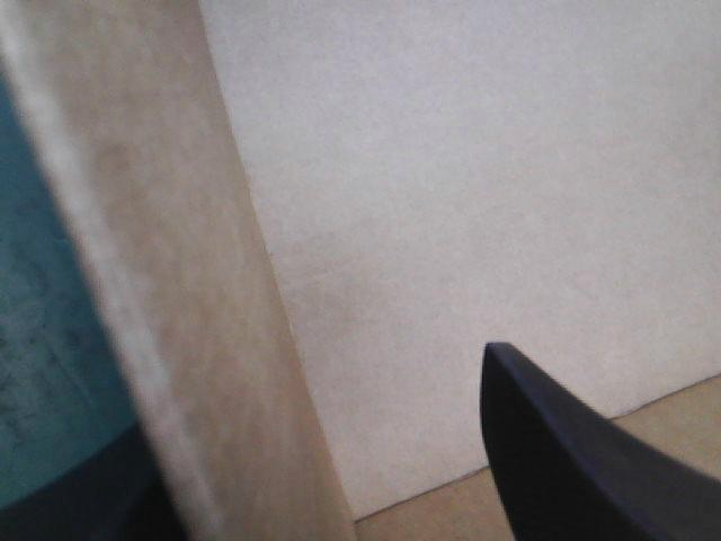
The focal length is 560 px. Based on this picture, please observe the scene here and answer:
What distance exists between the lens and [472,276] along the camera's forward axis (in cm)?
17.4

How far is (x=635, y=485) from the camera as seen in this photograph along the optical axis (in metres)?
0.067

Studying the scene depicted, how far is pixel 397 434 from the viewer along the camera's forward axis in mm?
181

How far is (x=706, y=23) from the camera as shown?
16.7 centimetres

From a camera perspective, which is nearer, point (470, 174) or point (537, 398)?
point (537, 398)

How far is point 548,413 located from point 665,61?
13.3 centimetres

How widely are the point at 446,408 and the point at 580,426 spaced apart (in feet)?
0.339

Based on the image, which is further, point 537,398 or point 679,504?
point 537,398

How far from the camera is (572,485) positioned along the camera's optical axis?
74mm

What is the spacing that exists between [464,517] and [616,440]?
0.425ft

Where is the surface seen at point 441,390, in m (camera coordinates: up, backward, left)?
(-0.048, -0.181, -0.027)

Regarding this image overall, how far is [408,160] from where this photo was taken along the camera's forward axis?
161 mm

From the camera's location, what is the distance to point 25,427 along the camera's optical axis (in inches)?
6.04

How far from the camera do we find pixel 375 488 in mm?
183

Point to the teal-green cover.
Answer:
(45,339)

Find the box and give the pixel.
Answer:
(473, 203)

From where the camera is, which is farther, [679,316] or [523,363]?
[679,316]

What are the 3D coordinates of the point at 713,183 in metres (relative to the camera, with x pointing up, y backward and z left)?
(0.020, -0.185, -0.117)
